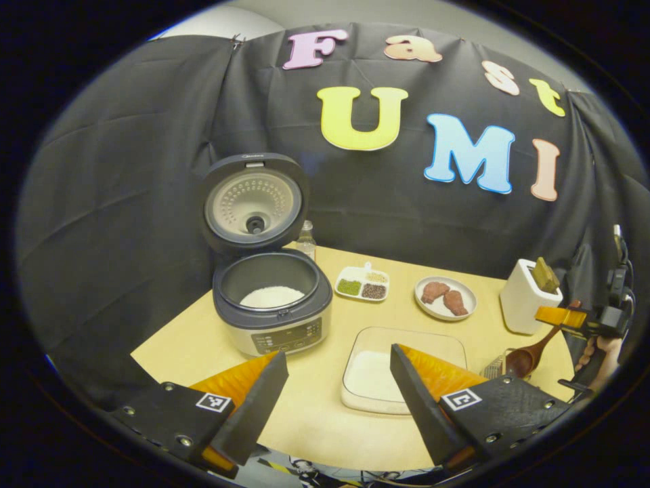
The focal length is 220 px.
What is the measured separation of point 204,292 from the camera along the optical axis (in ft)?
3.448

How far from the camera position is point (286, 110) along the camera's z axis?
32.11 inches

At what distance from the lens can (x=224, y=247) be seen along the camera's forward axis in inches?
19.64

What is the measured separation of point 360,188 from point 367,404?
84.0cm

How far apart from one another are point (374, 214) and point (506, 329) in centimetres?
73.8

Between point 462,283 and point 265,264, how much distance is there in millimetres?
696

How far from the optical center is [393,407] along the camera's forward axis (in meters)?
0.236

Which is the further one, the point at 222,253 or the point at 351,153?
the point at 351,153

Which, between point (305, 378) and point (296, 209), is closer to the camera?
point (305, 378)

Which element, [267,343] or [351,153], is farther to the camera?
[351,153]

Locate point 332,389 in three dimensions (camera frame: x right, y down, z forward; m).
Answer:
(0.010, 0.349, 0.361)

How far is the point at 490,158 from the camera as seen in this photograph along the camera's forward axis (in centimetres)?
62.7

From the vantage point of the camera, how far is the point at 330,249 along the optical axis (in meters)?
1.002

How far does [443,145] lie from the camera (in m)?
0.685

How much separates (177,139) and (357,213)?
0.975 m

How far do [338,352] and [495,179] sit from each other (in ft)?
3.054

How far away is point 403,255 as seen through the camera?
0.928 metres

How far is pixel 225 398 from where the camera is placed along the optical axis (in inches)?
2.62

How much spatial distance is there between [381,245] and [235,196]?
2.256ft

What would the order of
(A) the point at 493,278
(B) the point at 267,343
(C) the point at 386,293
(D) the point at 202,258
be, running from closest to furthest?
(B) the point at 267,343 < (C) the point at 386,293 < (A) the point at 493,278 < (D) the point at 202,258

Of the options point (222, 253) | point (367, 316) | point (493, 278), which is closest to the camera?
point (222, 253)

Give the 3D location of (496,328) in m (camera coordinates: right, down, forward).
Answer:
(0.549, 0.307, 0.481)

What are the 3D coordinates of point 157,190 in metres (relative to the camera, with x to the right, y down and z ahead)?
(-0.762, -0.277, 0.734)
